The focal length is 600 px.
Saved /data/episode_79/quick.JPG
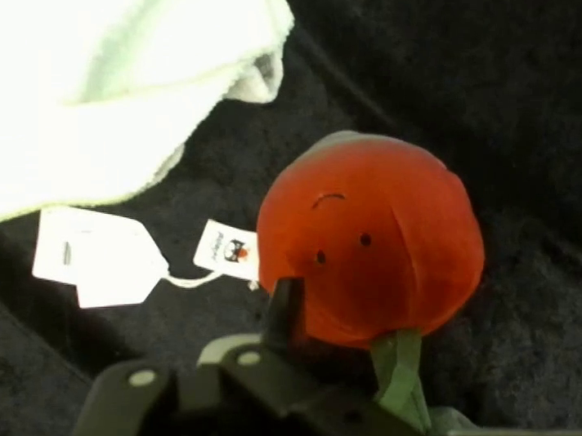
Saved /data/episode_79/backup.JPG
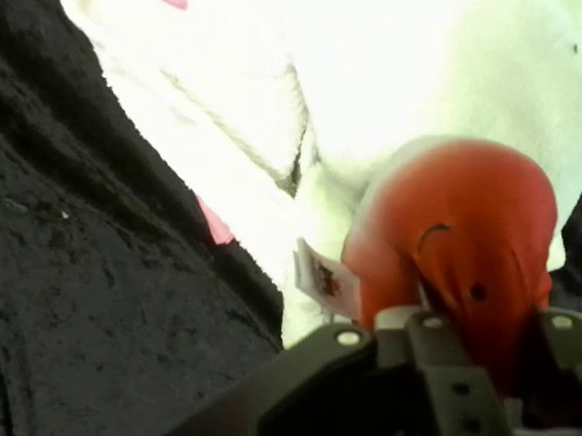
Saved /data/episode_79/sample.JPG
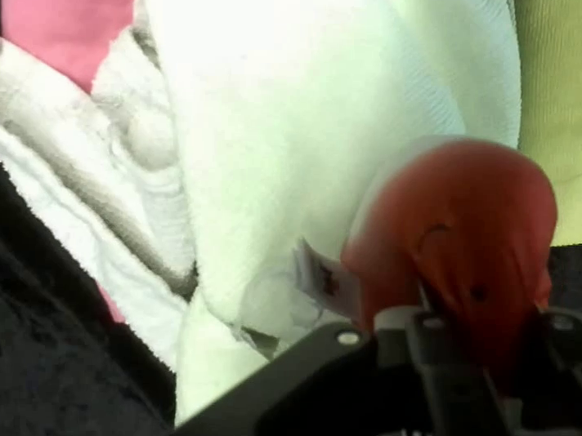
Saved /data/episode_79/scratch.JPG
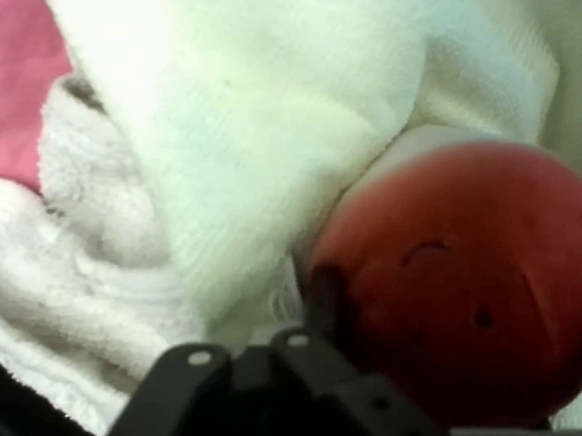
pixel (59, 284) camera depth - 7 in
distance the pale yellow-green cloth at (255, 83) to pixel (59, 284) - 3 in
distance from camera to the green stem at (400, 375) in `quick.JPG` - 8 in
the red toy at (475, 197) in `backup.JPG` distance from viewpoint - 5 in
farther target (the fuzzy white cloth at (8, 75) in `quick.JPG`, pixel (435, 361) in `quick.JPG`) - Pixel (435, 361) in `quick.JPG`
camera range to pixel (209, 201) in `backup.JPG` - 12 in
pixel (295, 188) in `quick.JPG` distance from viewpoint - 8 in
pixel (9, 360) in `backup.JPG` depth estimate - 15 in
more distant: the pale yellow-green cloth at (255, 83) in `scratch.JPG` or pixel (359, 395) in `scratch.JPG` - The pale yellow-green cloth at (255, 83) in `scratch.JPG`
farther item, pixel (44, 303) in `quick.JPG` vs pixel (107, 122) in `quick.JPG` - Pixel (44, 303) in `quick.JPG`
